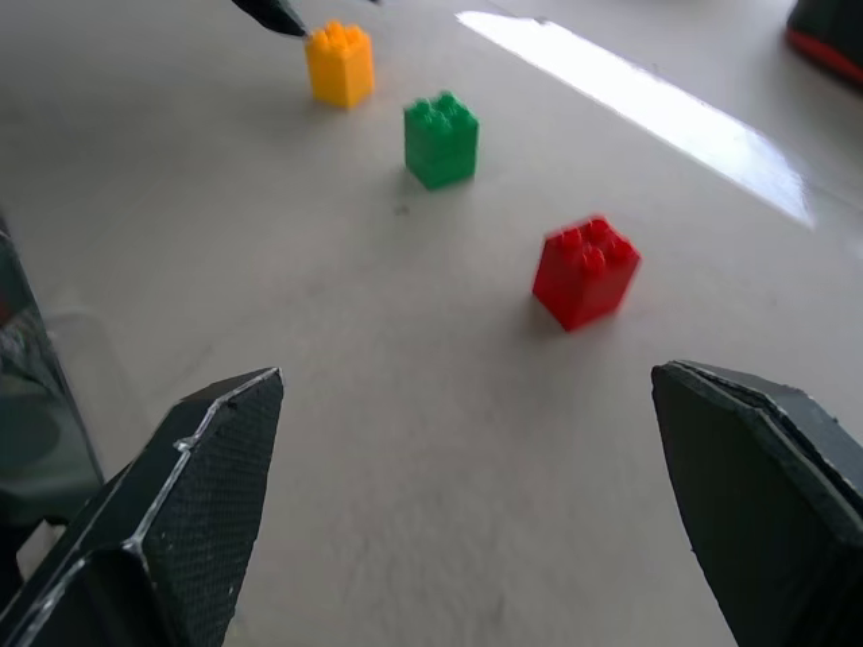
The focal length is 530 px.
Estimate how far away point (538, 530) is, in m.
0.187
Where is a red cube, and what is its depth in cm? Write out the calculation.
Position in the image: (588, 263)
Endpoints: (545, 305), (621, 236)
Apparent size = sqrt((621 - 545)^2 + (305 - 236)^2) = 103 px
Real size ≈ 4.4 cm
Distance = focal length * real size / apparent size = 530 * 4.4 / 103 = 22.6 cm
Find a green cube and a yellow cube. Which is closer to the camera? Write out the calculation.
Green cube: at (441, 131), depth ≈ 27.3 cm
Yellow cube: at (337, 50), depth ≈ 32.2 cm
Comparison: 27.3 < 32.2
Answer: green cube
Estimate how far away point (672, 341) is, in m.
0.234
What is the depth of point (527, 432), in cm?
21.0
